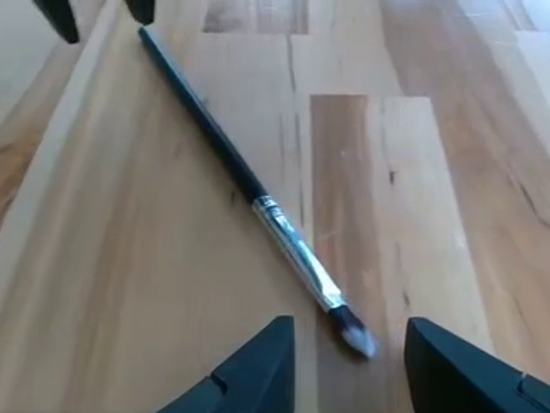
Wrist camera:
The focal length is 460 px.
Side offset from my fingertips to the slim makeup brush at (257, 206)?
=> Left by 2.6 cm
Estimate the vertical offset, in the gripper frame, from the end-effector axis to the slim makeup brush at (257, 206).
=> Up by 2.4 cm
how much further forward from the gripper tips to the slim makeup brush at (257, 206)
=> ~2.7 cm
